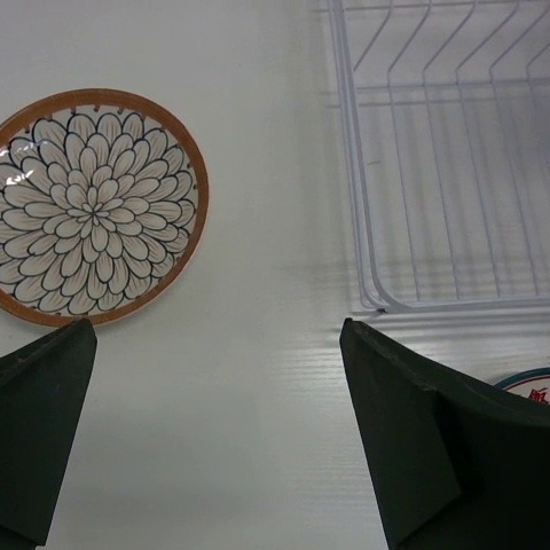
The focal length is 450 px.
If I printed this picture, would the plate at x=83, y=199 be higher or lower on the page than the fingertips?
Higher

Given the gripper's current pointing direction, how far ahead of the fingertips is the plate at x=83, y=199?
21.5 cm

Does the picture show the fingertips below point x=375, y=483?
No

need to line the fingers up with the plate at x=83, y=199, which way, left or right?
Left

